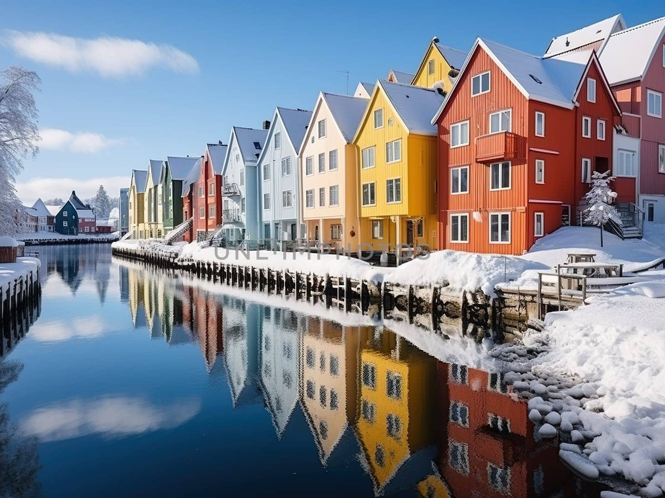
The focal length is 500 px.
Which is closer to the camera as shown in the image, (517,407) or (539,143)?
(517,407)

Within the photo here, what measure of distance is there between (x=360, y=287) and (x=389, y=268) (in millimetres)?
1992

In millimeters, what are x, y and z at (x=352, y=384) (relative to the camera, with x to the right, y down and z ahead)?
(635, 4330, 15794)

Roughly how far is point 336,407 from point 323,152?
30137mm

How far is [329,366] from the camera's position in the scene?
17.8 m

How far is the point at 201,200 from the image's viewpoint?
6559cm

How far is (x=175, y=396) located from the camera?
1459cm

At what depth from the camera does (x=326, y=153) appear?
40.9 metres

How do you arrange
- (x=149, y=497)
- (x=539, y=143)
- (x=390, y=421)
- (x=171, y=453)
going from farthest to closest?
(x=539, y=143) > (x=390, y=421) > (x=171, y=453) > (x=149, y=497)

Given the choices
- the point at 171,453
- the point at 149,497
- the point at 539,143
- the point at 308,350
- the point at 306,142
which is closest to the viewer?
the point at 149,497

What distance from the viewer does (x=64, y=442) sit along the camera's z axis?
11.3 m

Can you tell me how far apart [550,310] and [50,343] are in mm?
20849

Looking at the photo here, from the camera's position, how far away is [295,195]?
45.5 meters

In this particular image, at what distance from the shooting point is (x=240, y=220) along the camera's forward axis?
178 feet

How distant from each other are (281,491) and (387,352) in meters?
10.1

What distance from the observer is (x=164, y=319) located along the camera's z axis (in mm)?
27496

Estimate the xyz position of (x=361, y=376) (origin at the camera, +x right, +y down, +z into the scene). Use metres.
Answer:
(0.96, 4.24, 16.50)

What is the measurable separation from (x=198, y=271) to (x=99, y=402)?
37.6m

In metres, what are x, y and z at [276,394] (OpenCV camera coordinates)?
(-1.74, 4.55, 15.42)

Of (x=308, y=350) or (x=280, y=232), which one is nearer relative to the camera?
(x=308, y=350)

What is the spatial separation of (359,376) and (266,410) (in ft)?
12.8

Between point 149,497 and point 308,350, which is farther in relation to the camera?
point 308,350

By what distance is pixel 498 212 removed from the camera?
94.9 ft
